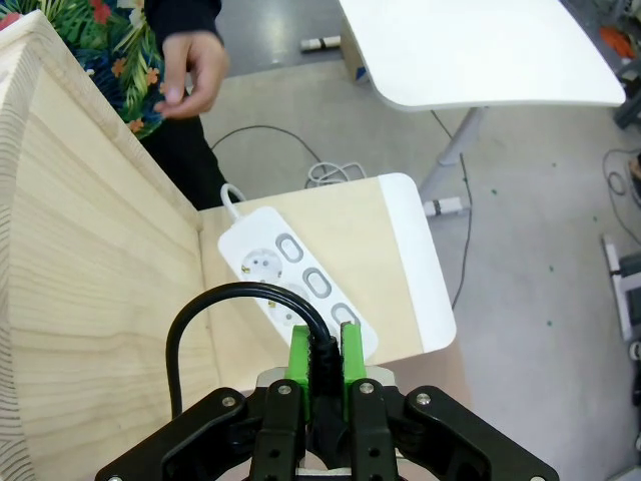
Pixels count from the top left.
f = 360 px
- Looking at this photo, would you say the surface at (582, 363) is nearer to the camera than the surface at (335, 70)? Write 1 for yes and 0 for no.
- 1
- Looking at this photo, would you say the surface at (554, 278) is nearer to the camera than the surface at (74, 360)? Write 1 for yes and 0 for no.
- 0
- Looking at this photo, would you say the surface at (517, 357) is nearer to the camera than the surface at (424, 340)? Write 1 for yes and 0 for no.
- 0
